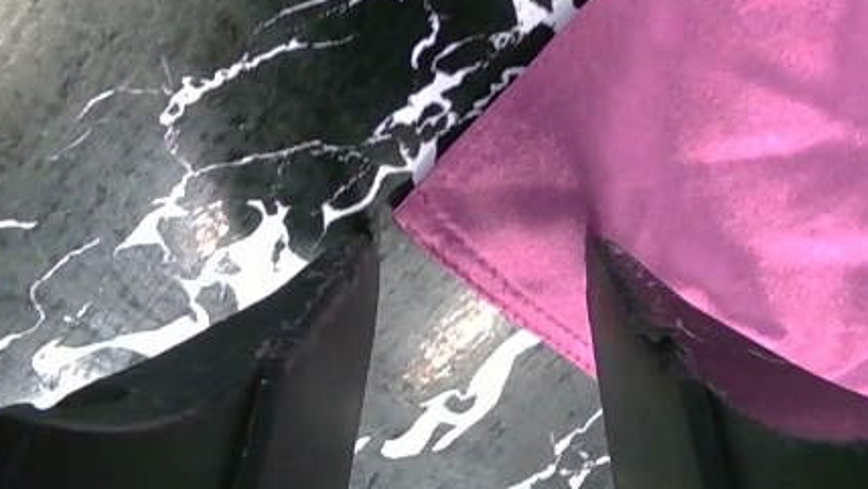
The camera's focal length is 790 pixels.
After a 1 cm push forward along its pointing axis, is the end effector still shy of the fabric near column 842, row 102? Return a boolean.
True

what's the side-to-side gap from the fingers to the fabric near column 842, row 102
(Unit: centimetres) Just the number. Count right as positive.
+7.1

